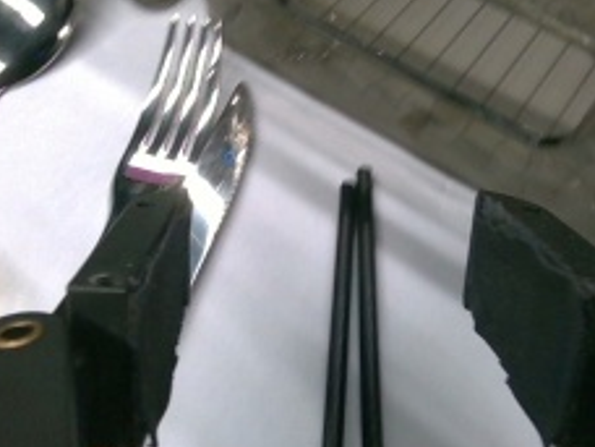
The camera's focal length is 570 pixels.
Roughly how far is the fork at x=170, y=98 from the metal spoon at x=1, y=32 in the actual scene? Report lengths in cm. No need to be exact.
Looks like 6 cm.
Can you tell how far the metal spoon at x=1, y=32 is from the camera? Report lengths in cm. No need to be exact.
Estimated at 18 cm.
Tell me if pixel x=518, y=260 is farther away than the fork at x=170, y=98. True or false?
false
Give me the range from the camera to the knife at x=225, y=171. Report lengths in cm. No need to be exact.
16 cm.
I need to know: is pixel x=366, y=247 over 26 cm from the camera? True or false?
false
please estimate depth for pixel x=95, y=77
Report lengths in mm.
The depth is 184 mm.
